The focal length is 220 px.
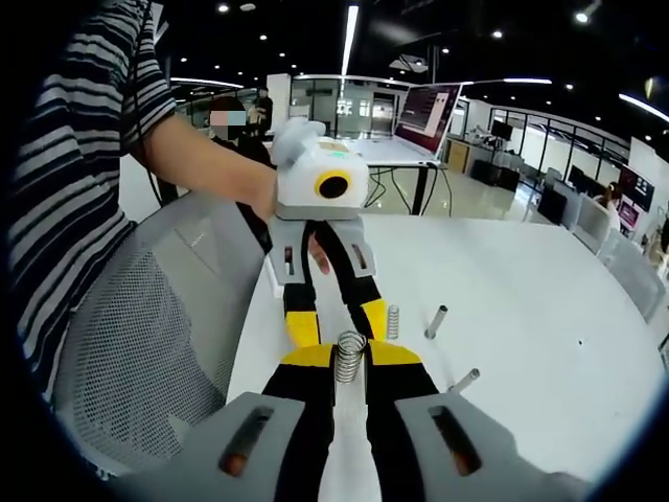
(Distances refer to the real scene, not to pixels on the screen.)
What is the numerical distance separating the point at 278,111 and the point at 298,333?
584.6cm

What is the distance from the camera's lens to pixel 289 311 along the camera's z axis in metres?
0.154

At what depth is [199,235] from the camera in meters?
0.276

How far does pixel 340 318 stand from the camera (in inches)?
11.77

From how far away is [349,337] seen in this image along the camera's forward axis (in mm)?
121

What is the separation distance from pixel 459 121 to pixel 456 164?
1481 mm

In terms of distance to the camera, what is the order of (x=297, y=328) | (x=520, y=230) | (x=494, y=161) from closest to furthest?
(x=297, y=328) → (x=520, y=230) → (x=494, y=161)

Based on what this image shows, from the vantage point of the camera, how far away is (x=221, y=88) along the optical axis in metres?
3.811

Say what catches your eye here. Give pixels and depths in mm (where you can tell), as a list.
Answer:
- grey mesh chair (157, 344)
- spring (350, 355): 116 mm

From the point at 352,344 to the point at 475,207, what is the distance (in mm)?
3455

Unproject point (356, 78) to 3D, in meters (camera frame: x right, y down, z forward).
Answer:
(0.356, -4.250, 4.386)

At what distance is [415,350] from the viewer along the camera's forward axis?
0.253 m

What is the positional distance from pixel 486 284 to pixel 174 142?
54.7 centimetres

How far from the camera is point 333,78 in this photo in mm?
4407

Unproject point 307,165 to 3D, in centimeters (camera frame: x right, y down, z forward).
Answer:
(-2.5, -5.8, 14.8)

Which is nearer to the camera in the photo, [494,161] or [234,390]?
[234,390]

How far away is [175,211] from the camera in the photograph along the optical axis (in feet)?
0.785

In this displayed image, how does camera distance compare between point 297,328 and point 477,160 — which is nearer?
point 297,328
